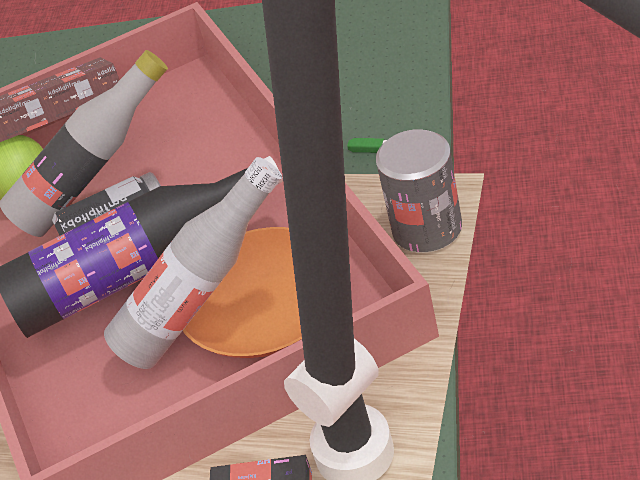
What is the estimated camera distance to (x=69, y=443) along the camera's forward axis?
1.15 meters

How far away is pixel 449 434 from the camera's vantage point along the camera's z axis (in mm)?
1069

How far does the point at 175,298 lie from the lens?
111.3 cm

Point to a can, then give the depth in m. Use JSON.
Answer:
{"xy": [419, 190], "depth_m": 1.167}

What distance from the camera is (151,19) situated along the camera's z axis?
165.4 cm

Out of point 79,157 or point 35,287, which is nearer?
point 35,287

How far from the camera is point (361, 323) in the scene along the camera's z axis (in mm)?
1091

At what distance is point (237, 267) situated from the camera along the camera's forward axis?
1246mm

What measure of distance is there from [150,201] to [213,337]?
5.87 inches

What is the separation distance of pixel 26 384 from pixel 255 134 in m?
0.41

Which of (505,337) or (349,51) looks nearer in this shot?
(349,51)

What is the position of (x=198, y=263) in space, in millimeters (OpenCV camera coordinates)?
(-111, 22, 1099)

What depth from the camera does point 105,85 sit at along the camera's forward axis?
1384mm

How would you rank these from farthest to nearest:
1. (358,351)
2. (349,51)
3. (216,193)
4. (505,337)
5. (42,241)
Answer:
(505,337) → (349,51) → (42,241) → (216,193) → (358,351)

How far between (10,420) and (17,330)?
20.1 centimetres

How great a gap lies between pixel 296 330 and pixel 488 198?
1.22 m

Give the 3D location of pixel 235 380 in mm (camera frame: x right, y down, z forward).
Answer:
(-75, 125, 1064)

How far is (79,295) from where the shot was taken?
1177 millimetres
